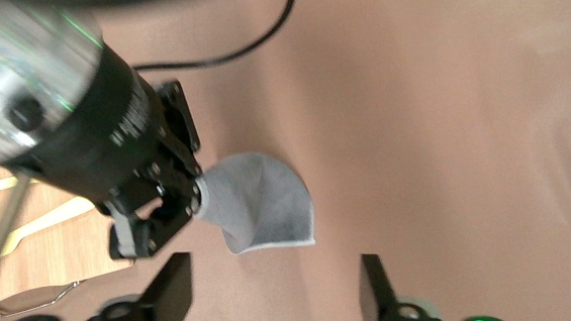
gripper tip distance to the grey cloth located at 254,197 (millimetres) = 349
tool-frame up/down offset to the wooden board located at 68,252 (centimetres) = down: 12.6
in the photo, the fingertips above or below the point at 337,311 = above
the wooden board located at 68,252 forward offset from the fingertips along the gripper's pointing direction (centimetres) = 30.1
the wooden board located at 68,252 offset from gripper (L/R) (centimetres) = left: 27.5
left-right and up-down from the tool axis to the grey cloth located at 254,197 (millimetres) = left: 51; down: 66
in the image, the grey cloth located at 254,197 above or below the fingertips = above
